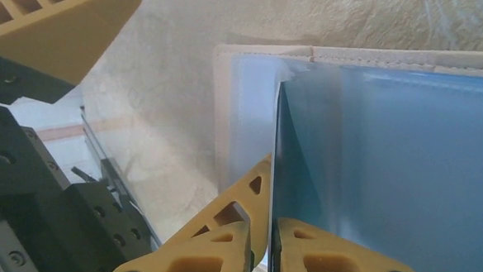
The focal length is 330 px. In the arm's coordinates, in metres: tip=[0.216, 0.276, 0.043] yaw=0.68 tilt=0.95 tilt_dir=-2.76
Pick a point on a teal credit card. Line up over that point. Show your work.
Teal credit card: pixel (289, 169)
Where the gripper would land: (332, 205)
Offset right in the image ≈ -0.018 m
Offset up in the image ≈ 0.008 m
Image right, in the arm's axes = (cos(yaw), sin(yaw)) = (cos(0.68), sin(0.68)) = (0.778, 0.629)
Image up, in the arm's axes = (-sin(yaw), cos(yaw)) = (-0.629, 0.778)
Move = offset right · image right + offset up · image up = -0.018 · (0.778, 0.629) + 0.008 · (-0.629, 0.778) = (-0.019, -0.005) m
New position = tip + move = (0.216, 0.276) + (-0.019, -0.005) = (0.197, 0.271) m
Distance to move = √((-0.019)² + (-0.005)²) = 0.01965 m
Already lined up (within 0.02 m)? 0.01965 < 0.02, so yes
